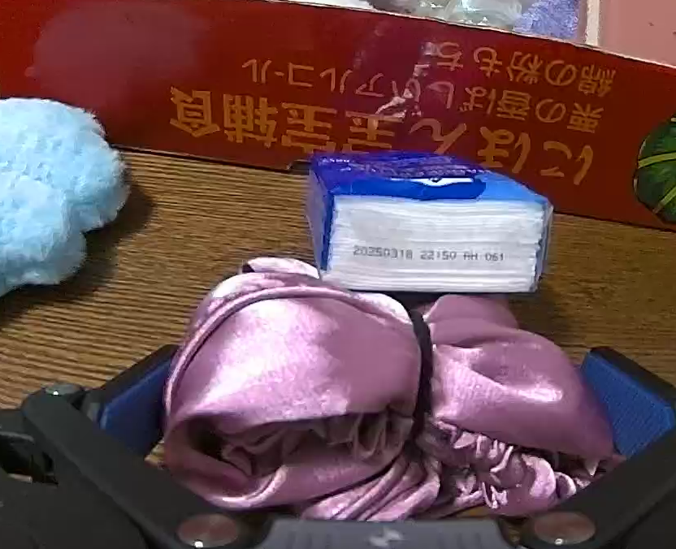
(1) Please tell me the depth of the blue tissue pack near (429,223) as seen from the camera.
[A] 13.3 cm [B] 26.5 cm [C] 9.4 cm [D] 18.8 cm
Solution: [A]
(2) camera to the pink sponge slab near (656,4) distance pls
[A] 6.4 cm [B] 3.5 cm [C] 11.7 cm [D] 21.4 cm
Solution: [D]
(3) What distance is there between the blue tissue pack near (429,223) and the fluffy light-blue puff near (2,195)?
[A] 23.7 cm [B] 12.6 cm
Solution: [B]
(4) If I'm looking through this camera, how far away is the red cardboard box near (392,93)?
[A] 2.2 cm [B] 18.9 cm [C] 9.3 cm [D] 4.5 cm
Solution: [B]
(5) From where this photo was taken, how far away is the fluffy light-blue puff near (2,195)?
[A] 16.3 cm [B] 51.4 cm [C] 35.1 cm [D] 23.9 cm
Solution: [A]
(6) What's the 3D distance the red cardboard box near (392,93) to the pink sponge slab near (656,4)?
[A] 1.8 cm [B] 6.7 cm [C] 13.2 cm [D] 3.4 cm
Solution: [C]
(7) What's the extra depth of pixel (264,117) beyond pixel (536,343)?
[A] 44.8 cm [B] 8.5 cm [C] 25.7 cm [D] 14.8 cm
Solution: [B]
